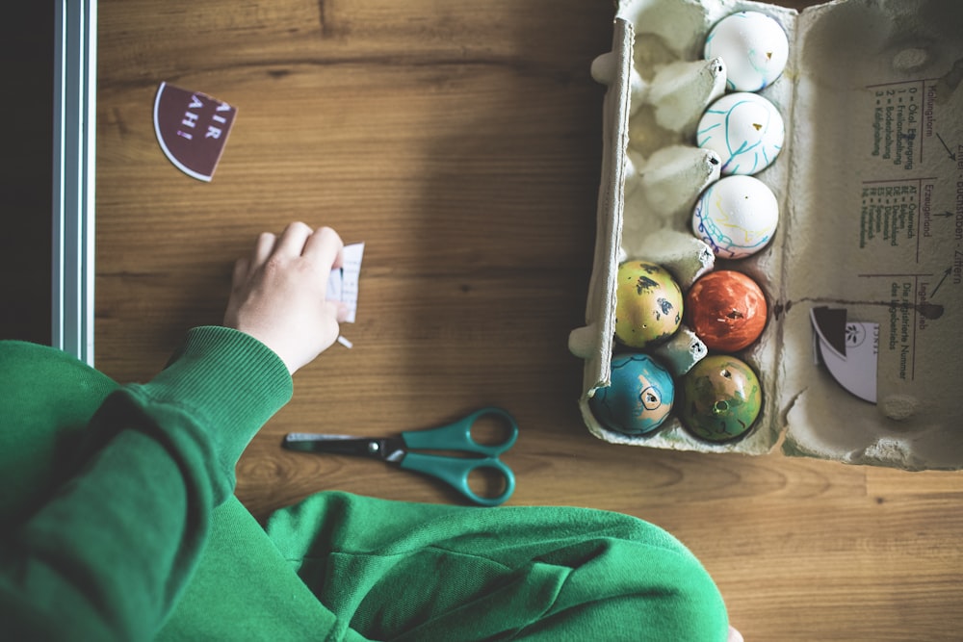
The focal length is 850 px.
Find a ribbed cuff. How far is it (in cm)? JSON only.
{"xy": [223, 386], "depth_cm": 39.3}
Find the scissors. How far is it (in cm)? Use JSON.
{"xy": [429, 443], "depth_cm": 50.9}
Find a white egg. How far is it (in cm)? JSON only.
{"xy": [736, 217], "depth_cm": 45.0}
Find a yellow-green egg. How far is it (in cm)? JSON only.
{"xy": [646, 304], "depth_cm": 44.8}
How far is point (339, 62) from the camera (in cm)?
52.0
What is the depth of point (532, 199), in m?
0.516
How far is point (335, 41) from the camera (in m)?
0.521
